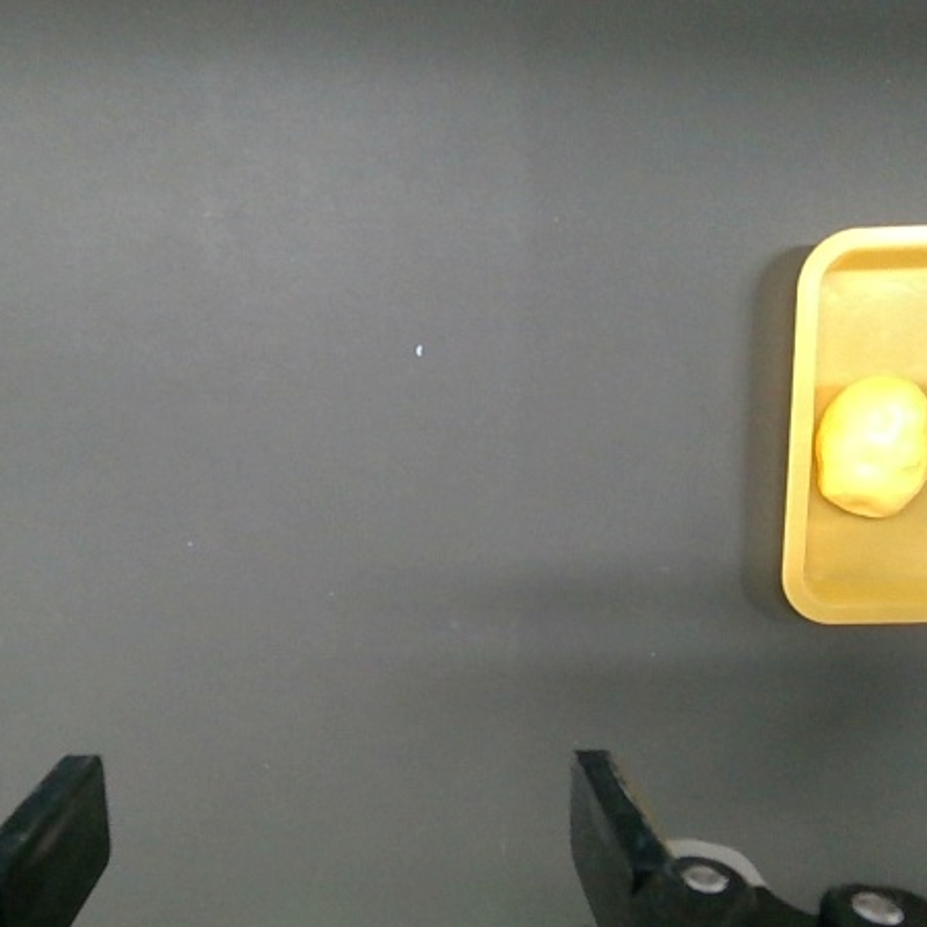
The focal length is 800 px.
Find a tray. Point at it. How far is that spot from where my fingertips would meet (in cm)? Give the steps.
Where the fingertips would meet: pixel (341, 805), depth ≈ 16.4 cm
Tray: pixel (923, 600), depth ≈ 55.0 cm
Ahead = object depth - fingertip depth = 55.0 - 16.4 = 38.6 cm
Right of the fingertips ≈ 38.0 cm
Down from the fingertips ≈ 0.5 cm
Total distance = √(ahead² + right² + down²) = √(38.6² + 38.0² + 0.5²) = 54.2 cm
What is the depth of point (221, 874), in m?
0.64
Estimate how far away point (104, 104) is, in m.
0.54
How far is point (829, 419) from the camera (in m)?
0.52
